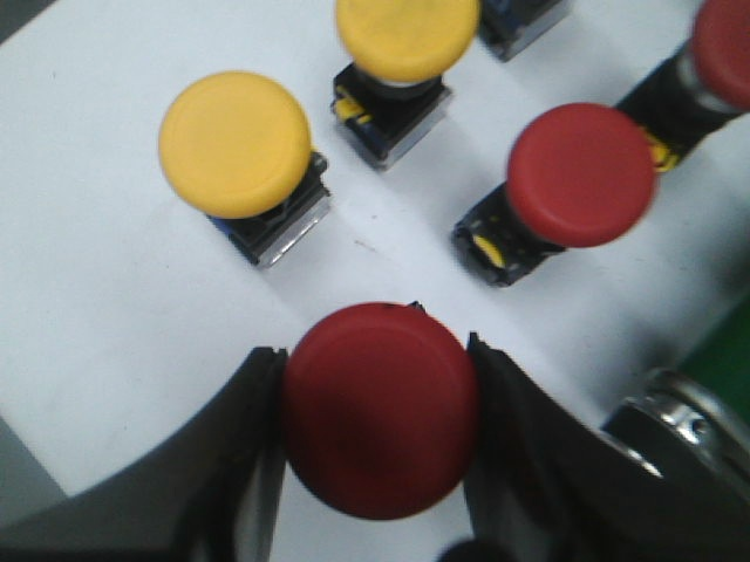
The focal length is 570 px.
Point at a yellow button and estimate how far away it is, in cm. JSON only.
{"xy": [236, 145], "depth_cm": 14.4}
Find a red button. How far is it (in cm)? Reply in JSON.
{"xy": [381, 401], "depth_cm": 10.5}
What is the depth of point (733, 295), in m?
0.219
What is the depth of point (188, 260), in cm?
21.4
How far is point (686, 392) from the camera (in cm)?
14.7
